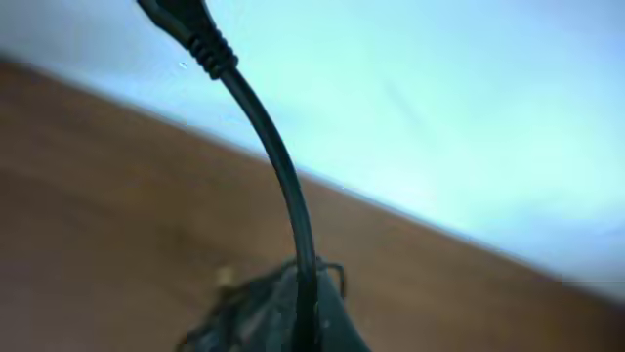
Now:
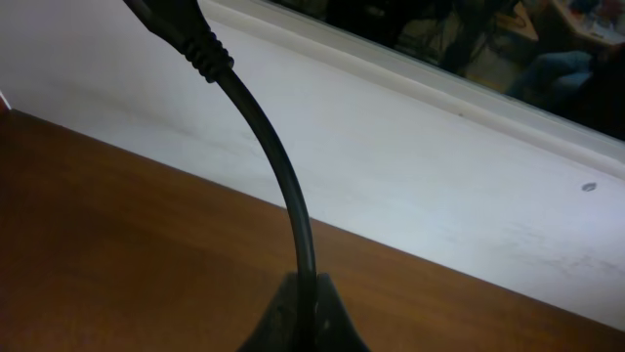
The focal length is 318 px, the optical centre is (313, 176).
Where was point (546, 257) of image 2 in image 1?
[573, 222]
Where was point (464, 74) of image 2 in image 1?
out of view
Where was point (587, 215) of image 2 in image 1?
out of view
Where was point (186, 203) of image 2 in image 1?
[57, 122]
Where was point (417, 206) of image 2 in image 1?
[406, 143]
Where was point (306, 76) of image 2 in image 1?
out of view
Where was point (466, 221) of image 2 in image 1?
[475, 169]
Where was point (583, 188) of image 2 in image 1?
out of view
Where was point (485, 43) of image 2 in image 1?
out of view
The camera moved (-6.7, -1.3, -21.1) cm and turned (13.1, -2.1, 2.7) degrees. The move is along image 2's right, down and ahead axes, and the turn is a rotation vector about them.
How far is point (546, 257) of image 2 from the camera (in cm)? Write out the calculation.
In image 1: (573, 222)
Lens distortion: small
With the camera's turn undone = (573, 222) rotated by (-13.1, 2.1, -2.7) degrees = (613, 289)
Disparity in x = 613 - 546 = 67 px
Pixels from centre = 613 - 313 = 300 px
Depth = (focal length * move right - pixels from centre * move ahead) / disparity = (318 * (-6.7) - 300 * (-21.1)) / 67 = (-2130.6 - (-6330)) / 67 = 4199.4 / 67 = 62.7 cm
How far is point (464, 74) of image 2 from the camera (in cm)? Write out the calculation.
In image 1: out of view, so can't triangulate
Depth ≈ 47.9 cm
